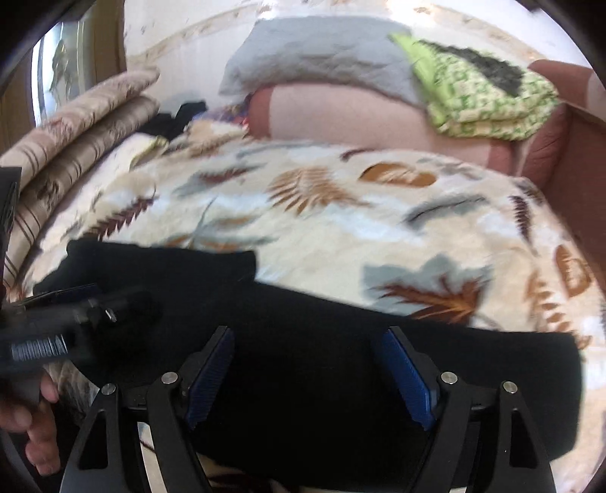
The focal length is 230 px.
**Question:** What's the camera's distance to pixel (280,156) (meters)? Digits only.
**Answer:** 0.424

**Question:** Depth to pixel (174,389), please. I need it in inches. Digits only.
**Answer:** 2.5

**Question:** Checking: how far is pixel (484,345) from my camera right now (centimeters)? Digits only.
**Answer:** 12.2

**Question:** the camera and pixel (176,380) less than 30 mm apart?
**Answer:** Nope

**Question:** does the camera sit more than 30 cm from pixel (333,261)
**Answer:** Nope

